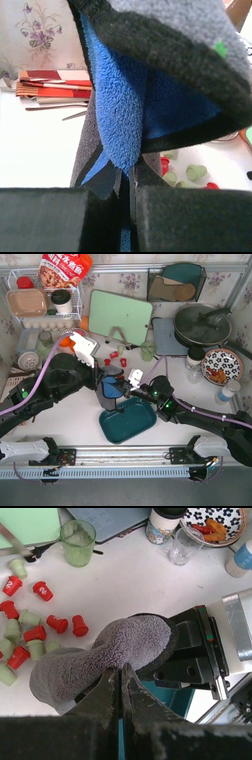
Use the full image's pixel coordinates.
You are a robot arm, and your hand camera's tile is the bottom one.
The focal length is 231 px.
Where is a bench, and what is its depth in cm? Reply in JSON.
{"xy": [140, 585], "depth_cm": 60.3}
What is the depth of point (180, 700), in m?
0.468
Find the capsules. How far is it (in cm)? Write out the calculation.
Location: (35, 633)
Endpoints: (23, 634), (45, 632)
Size in pixels = sqrt((45 - 23)**2 + (634 - 632)**2) = 22 px
Real size ~ 4.8 cm
Depth = focal length * real size / size in pixels = 231 * 4.8 / 22 = 50.4 cm
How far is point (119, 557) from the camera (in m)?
0.632
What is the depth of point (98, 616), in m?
0.560
